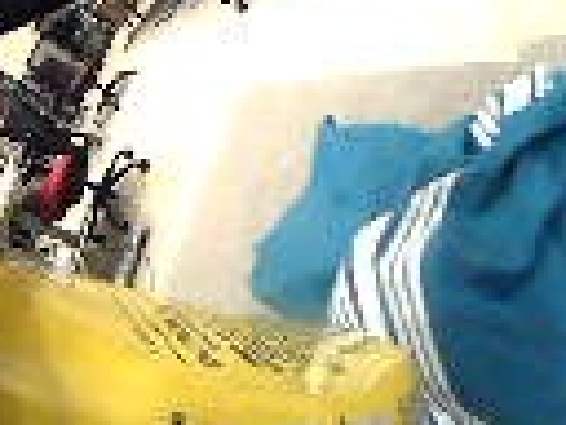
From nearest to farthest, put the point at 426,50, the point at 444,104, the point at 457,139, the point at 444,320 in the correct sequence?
the point at 444,320 → the point at 457,139 → the point at 444,104 → the point at 426,50

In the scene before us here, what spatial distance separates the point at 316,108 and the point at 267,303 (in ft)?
0.681

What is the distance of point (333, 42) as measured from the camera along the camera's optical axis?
124.3cm

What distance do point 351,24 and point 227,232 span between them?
3.834 ft

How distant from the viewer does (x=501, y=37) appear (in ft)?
2.367

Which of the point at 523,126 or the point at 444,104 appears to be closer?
the point at 523,126

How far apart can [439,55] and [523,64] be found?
79.8 centimetres

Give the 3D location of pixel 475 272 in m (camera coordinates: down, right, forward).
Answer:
(0.030, 0.080, 0.133)

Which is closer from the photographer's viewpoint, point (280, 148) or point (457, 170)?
point (457, 170)

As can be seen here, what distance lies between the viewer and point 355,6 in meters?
1.200

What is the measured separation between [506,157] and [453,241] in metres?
0.045

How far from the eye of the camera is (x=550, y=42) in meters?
0.189

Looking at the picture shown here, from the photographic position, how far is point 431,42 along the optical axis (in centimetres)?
89.7

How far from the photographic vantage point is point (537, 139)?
0.139 meters

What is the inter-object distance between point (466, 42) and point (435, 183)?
91.8cm

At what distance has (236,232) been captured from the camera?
388 millimetres

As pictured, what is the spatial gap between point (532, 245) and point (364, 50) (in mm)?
1159

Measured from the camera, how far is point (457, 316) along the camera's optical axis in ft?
0.407

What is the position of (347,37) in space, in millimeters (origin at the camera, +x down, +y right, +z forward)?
(-691, 250, 1192)

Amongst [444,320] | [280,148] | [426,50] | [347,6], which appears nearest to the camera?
[444,320]

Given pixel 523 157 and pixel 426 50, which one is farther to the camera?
pixel 426 50

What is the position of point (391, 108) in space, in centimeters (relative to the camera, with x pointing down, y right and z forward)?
(-9.3, 10.0, 28.8)

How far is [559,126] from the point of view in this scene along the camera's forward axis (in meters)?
0.140
